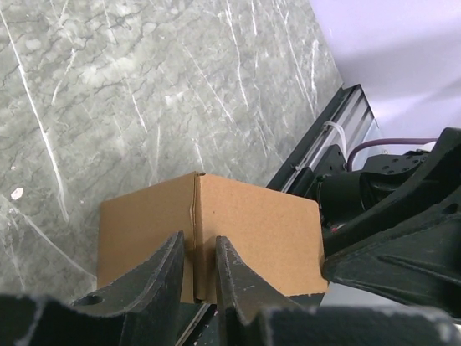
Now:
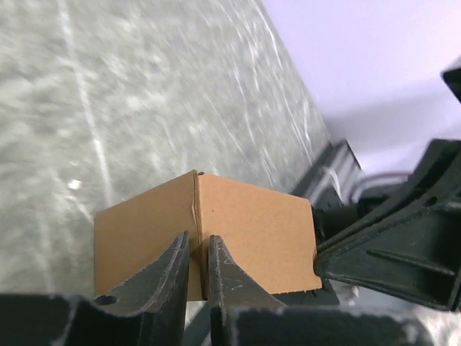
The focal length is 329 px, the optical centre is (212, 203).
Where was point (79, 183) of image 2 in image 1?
[22, 190]
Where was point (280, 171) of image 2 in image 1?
[277, 135]
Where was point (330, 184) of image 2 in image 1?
[334, 143]
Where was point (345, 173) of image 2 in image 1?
[354, 126]
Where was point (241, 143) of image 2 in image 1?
[230, 108]
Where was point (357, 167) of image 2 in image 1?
[370, 116]
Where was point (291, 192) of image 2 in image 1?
[288, 157]
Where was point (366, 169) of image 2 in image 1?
[380, 118]
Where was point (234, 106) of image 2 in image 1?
[224, 60]
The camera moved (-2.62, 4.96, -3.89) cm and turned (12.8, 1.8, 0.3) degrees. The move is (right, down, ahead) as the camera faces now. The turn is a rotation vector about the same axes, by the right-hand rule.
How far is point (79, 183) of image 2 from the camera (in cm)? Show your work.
In image 1: (22, 190)
Lens distortion: small
Corrected for the turn = (22, 190) rotated by (-12.8, -1.8, -0.3) degrees = (5, 266)
Disparity in y = 266 - 183 = 83 px
Pixels from centre = 266 - 203 = 63 px
Depth = (focal length * move down - pixels from centre * move ahead) / disparity = (329 * 4.96 - 63 * (-3.89)) / 83 = (1631.84 - (-245.07)) / 83 = 1876.91 / 83 = 22.6 cm
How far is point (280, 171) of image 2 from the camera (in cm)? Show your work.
In image 1: (277, 135)
Lens distortion: small
Corrected for the turn = (277, 135) rotated by (-12.8, -1.8, -0.3) degrees = (265, 209)
Disparity in y = 209 - 171 = 38 px
Pixels from centre = 209 - 203 = 6 px
Depth = (focal length * move down - pixels from centre * move ahead) / disparity = (329 * 4.96 - 6 * (-3.89)) / 38 = (1631.84 - (-23.34)) / 38 = 1655.18 / 38 = 43.6 cm
